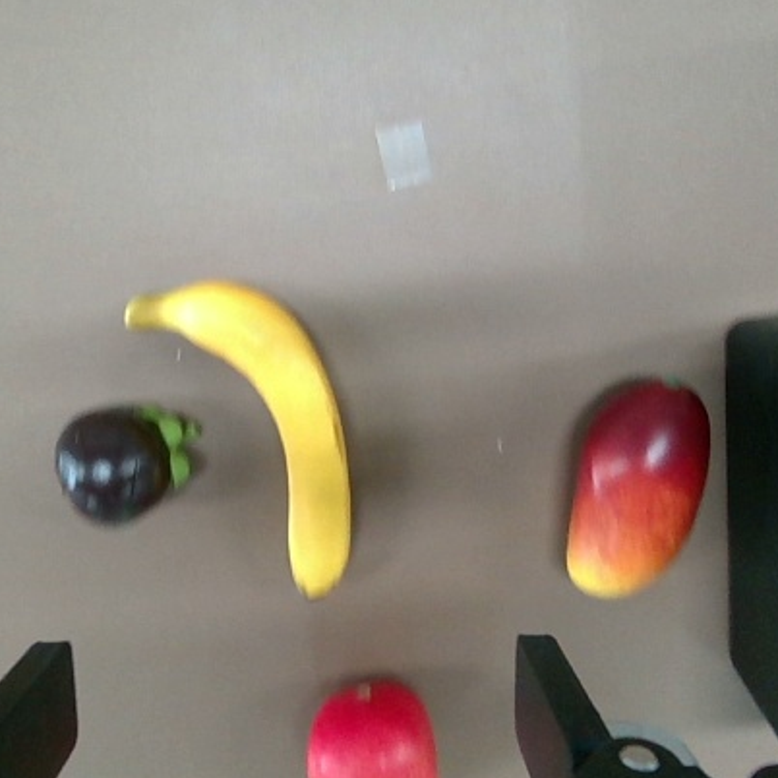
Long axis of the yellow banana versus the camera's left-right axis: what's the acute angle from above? 59°
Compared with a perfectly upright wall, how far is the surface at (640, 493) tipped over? 72°
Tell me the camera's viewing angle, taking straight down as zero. 15°
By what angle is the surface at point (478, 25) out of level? 0°
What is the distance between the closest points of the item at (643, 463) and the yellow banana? 4.6 inches
